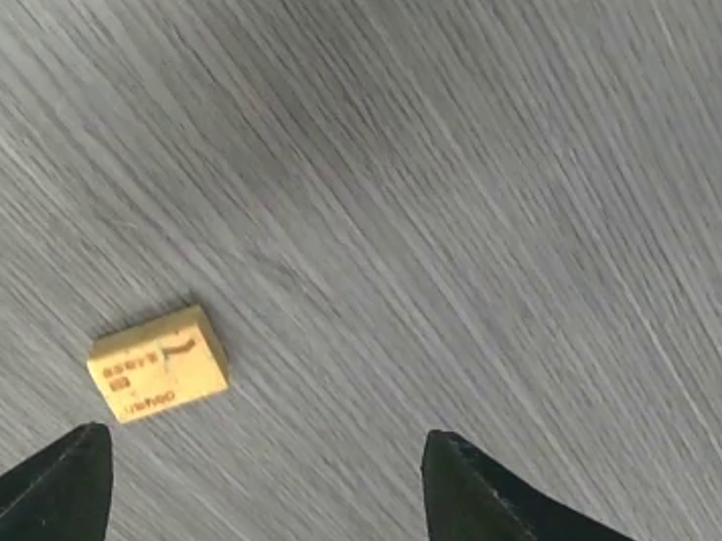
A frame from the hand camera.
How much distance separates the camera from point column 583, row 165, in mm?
206 millimetres
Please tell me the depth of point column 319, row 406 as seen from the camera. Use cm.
22.9 centimetres
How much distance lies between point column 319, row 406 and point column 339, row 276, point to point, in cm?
4.2 centimetres
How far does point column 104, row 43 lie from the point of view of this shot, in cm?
17.8 centimetres
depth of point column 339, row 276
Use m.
0.212 metres
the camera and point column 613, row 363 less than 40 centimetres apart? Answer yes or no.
yes
